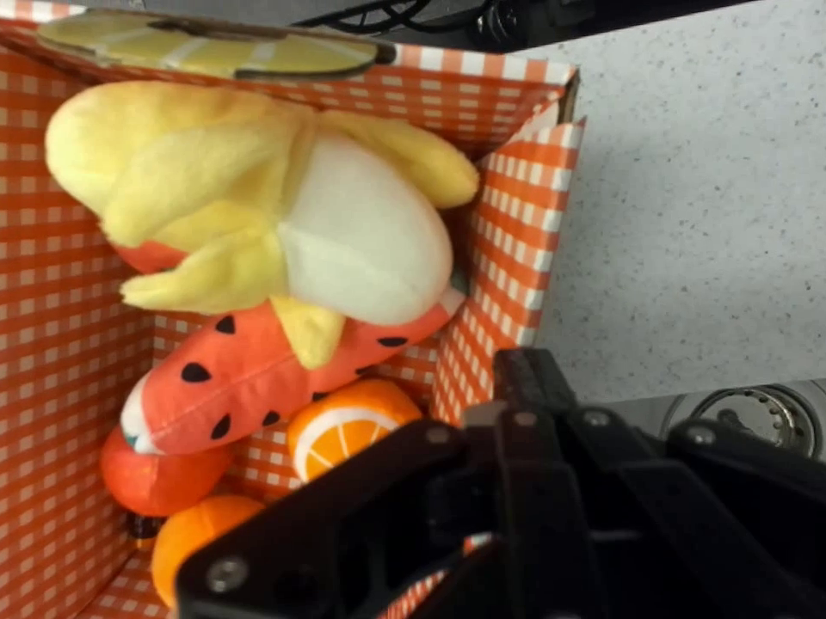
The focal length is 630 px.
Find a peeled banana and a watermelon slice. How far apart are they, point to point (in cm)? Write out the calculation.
Peeled banana: pixel (367, 233), depth: about 18.2 cm
Watermelon slice: pixel (237, 377), depth: about 23.0 cm
Gap in the image plane: about 6.9 cm
Depth gap = 23.0 - 18.2 = 4.8 cm
Total distance = sqrt(gap in the image plane^2 + depth gap^2) = sqrt(6.9^2 + 4.8^2) = 8.4 cm
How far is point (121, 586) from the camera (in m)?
0.302
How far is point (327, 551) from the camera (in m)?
0.092
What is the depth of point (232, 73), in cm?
13.3
